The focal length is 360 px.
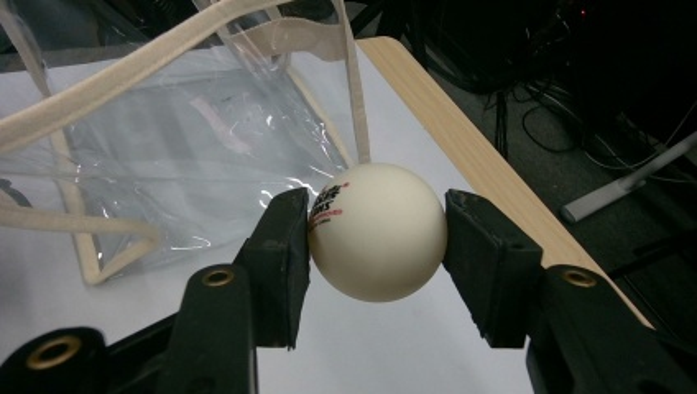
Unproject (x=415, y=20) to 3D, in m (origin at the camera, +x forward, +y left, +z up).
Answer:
(1.356, -0.260, 0.677)

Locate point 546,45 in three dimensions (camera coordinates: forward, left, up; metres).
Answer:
(1.639, -0.924, 0.707)

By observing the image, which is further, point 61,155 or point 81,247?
point 61,155

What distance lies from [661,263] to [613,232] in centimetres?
17.1

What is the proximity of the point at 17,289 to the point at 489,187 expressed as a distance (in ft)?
1.45

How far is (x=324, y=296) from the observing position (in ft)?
0.96

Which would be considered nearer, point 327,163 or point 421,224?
point 421,224

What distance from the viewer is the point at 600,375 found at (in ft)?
0.15

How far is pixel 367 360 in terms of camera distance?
0.896ft

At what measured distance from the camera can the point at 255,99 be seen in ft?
1.30

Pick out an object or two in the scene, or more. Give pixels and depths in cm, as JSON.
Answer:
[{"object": "ball", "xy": [378, 235], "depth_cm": 8.2}]

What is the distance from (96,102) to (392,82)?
16.04 inches

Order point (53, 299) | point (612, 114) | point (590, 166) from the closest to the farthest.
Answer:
point (53, 299) → point (612, 114) → point (590, 166)

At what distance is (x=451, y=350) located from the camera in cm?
29.1

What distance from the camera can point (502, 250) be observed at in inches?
2.77

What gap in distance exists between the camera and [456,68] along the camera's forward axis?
5.066ft

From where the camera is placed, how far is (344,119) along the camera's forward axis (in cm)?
40.8

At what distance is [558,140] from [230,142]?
153.3cm
